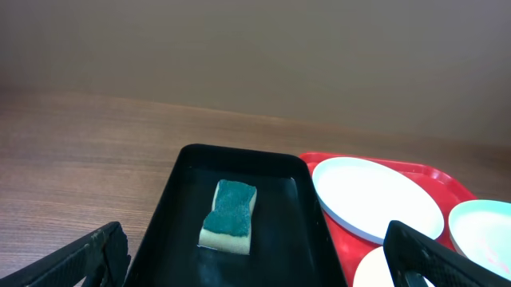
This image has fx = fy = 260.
Along where the gripper points, the separation between its tips and the green-and-yellow sponge at (230, 215) is 15.4 cm.
The side offset from the fingertips to the black tray at (172, 230) works out to 9.5 cm to the left.
Laterally, the green-and-yellow sponge at (230, 215) lies away from the gripper tips by 2.8 cm to the left.
By my estimate, the black tray at (172, 230) is 29.3 cm from the camera.
